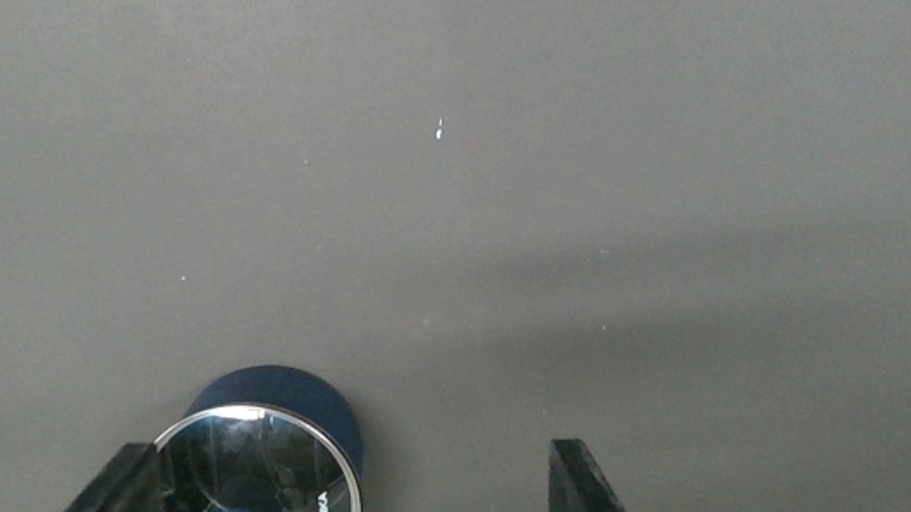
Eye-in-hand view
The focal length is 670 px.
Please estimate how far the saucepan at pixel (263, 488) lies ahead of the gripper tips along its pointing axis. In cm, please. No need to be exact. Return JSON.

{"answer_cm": 31}

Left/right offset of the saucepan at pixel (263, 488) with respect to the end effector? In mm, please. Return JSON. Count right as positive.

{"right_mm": -89}

